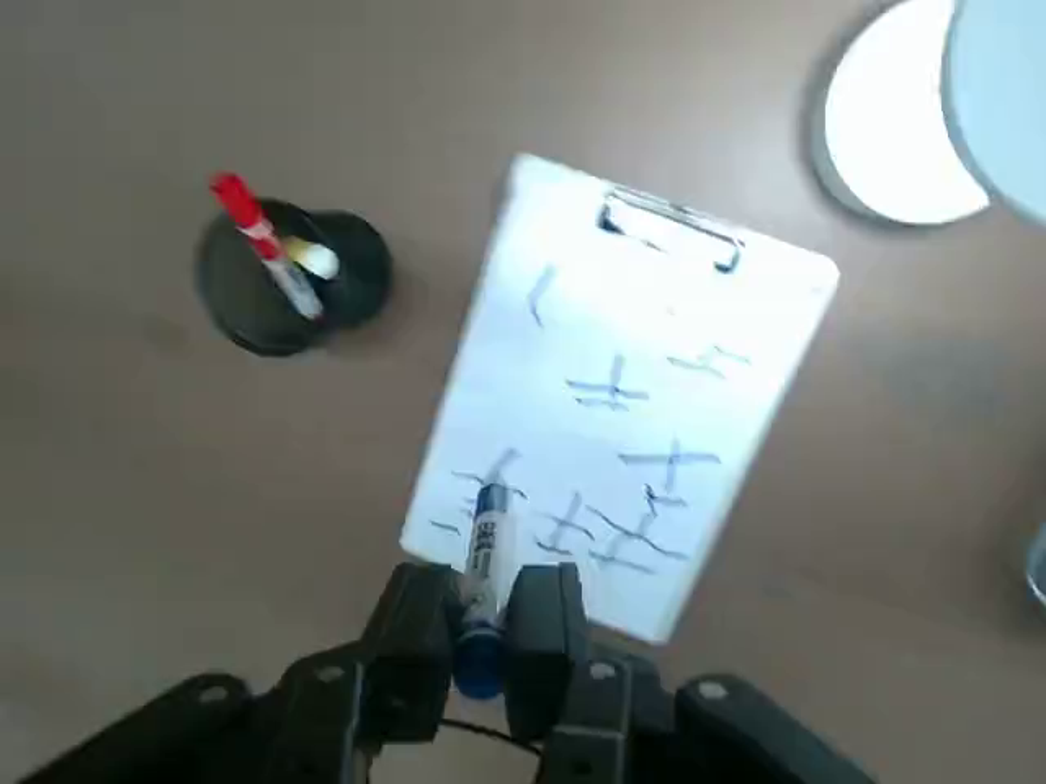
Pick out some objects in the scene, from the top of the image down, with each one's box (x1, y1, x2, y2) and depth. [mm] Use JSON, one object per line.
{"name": "white clipboard", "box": [400, 155, 838, 644], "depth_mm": 444}
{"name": "red marker", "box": [211, 173, 324, 320], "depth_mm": 321}

